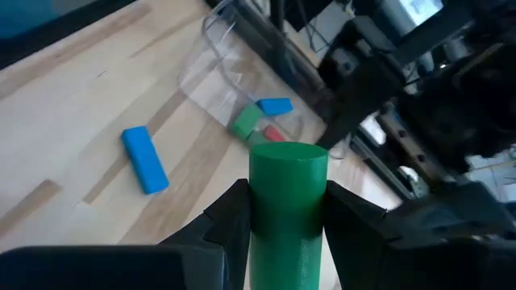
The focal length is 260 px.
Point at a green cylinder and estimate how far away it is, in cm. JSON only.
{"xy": [287, 163], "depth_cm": 8.5}
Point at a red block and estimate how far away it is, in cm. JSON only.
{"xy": [271, 133], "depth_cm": 42.3}
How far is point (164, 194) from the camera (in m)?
0.297
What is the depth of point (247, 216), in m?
0.091
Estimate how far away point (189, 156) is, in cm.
33.5
